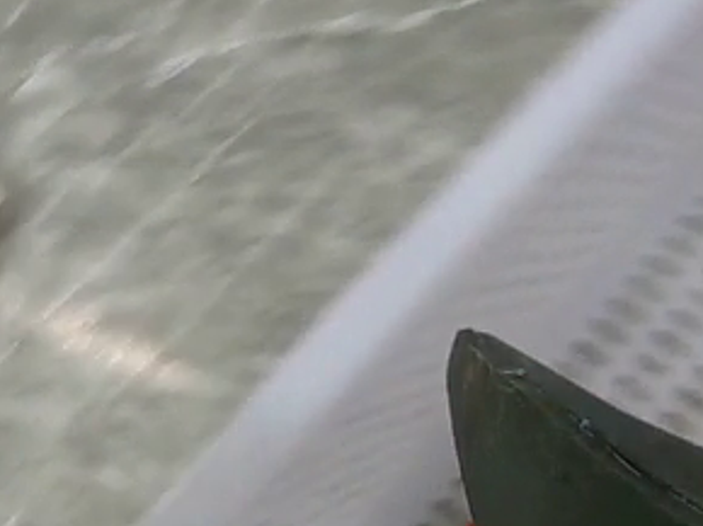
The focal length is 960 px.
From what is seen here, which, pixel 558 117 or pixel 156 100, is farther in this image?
pixel 156 100

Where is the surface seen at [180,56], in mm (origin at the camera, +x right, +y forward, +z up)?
(-61, 335, 74)

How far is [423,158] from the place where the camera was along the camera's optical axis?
1.084ft

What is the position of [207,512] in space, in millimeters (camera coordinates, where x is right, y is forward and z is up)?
(-29, 191, -50)

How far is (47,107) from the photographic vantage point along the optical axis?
1.068ft

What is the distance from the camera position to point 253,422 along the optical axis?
19.7 cm

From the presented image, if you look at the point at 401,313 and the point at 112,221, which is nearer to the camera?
the point at 401,313

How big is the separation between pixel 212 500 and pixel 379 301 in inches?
2.14

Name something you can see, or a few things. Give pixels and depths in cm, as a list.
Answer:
- table [144, 25]: 33.8 cm

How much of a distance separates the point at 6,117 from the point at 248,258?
101 mm

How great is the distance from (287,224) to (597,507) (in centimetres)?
23.0

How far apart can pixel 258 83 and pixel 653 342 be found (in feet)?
0.51

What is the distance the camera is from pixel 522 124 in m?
0.22

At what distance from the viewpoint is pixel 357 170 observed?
32.7cm

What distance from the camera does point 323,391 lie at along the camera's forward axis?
0.20 m

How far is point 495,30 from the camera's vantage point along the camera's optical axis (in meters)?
0.35

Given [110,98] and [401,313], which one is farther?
[110,98]

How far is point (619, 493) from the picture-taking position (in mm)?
92
